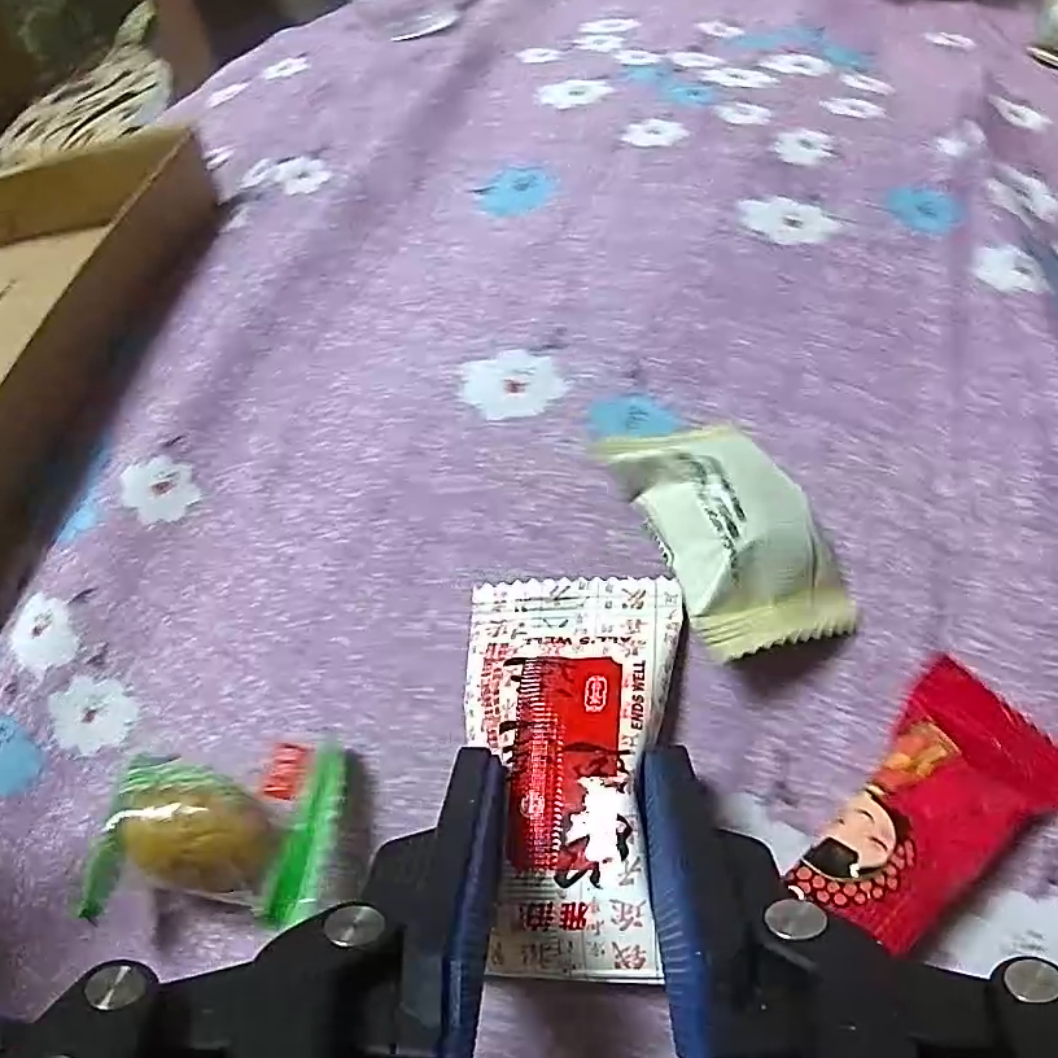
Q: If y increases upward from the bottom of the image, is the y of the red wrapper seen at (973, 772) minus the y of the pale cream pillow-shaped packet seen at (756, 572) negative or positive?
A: negative
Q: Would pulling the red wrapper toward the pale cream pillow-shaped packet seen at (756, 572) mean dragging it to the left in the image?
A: yes
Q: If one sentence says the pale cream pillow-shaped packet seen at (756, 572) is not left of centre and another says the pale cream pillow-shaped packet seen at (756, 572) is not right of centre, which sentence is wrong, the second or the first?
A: the second
